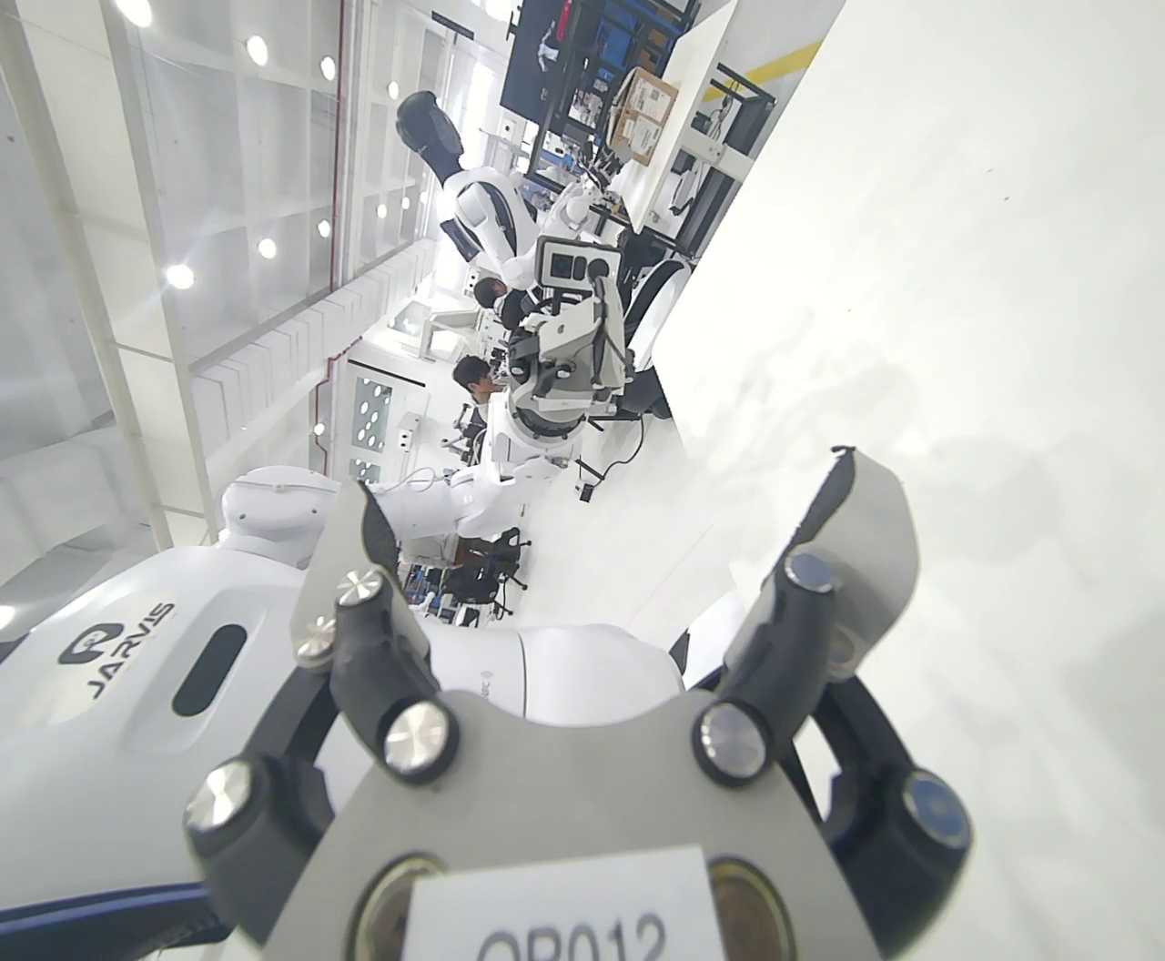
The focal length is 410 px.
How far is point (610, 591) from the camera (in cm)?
234.3
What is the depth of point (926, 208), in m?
0.262
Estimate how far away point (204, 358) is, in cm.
386.8
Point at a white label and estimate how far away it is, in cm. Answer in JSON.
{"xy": [644, 905], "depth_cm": 4.3}
